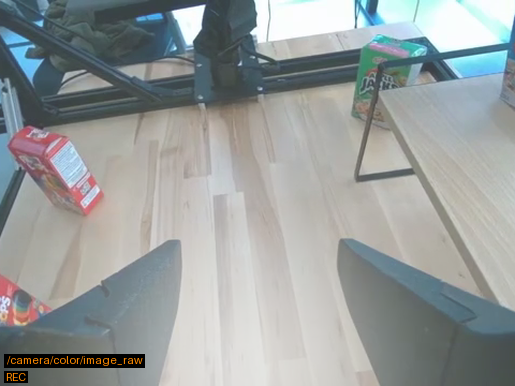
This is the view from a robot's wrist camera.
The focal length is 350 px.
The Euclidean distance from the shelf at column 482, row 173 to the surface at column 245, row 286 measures 26.3 cm.
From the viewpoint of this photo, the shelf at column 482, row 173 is 31.0 cm away.
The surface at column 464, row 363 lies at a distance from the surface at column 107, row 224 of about 48.9 cm.
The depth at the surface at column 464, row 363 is 5.9 cm.
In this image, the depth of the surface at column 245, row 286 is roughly 41.2 cm.
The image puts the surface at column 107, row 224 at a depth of 48.0 cm.
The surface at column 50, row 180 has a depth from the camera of 44.3 cm.
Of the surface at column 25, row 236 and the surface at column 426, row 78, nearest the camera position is the surface at column 25, row 236.
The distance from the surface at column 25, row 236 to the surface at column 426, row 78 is 71.3 cm.
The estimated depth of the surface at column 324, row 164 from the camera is 52.7 cm.
